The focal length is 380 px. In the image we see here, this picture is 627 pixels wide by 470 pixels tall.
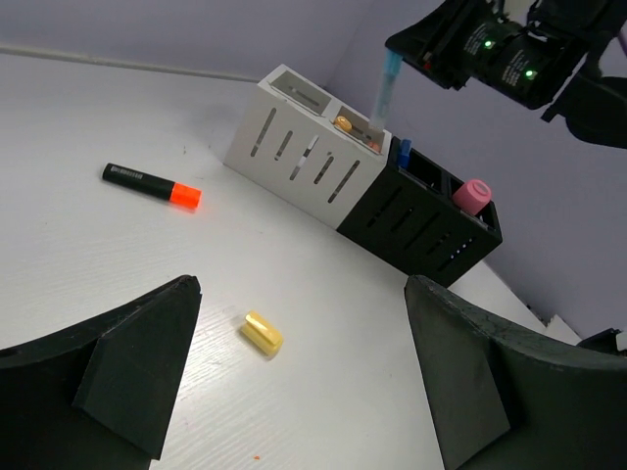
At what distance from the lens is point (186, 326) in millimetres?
136

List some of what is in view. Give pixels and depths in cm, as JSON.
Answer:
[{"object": "pale blue marker", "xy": [384, 90], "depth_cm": 48.9}, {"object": "orange-capped black marker", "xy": [150, 183], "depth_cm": 42.4}, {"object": "containers", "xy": [269, 147], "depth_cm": 51.0}]

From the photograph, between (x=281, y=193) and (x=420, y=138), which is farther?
(x=420, y=138)

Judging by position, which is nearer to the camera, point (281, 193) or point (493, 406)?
point (493, 406)

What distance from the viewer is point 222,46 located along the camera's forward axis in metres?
0.708

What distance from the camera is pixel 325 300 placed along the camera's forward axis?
46.2 centimetres

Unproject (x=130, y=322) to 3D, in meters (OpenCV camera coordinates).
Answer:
(-0.047, 0.021, 0.097)

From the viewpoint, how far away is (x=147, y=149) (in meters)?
0.481

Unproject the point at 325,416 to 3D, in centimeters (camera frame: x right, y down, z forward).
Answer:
(0.9, 16.5, 35.8)

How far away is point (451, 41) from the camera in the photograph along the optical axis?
1.312ft

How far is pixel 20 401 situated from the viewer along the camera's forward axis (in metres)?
0.061

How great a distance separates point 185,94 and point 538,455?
0.658 metres

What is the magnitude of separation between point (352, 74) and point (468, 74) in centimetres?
57.2

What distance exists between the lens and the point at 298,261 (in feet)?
1.581

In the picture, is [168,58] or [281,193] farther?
[168,58]

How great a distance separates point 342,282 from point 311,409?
179 mm

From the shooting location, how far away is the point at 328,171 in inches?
20.13

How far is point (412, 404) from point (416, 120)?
0.624 m
